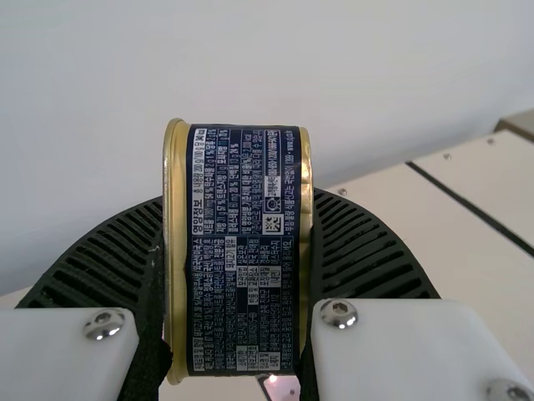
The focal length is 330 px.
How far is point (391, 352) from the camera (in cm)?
6.0
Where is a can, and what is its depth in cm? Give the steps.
Location: (184, 149)
Edges: (238, 125), (238, 374)
Span in pixels = 374 - 125 = 249 px
Real span ≈ 8.2 cm
Distance from the camera = focal length × real span / span in pixels = 330 × 8.2 / 249 = 10.9 cm
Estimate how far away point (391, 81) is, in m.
0.493
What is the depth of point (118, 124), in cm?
34.6
